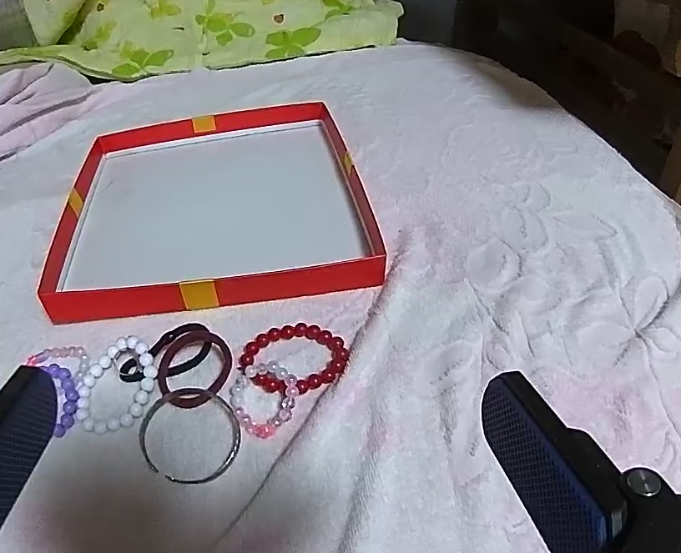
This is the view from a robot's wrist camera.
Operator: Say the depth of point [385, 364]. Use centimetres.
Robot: Close to 33.6 centimetres.
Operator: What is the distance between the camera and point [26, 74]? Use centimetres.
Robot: 62.8 centimetres.
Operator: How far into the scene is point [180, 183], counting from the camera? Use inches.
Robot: It's about 19.3 inches away.
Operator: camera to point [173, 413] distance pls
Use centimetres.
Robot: Looks like 31.1 centimetres.
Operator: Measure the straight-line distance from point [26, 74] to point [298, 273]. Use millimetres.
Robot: Roughly 596 millimetres in a straight line.
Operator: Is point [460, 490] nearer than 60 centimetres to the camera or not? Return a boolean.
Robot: True
